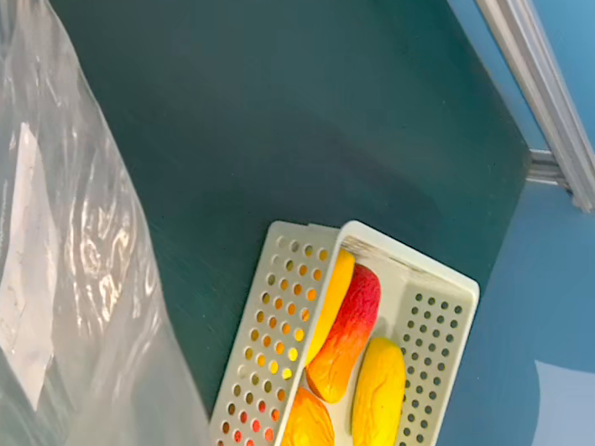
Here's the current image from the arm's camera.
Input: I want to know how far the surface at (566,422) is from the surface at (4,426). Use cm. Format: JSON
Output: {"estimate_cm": 63}
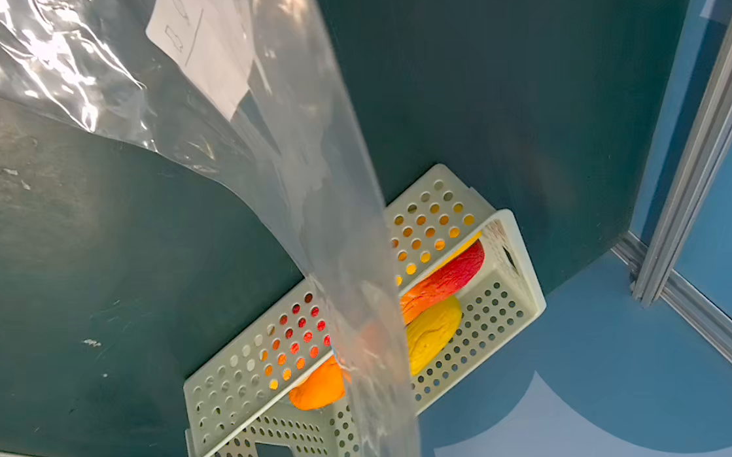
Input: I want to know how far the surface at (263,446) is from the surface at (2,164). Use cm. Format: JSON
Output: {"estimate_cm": 33}
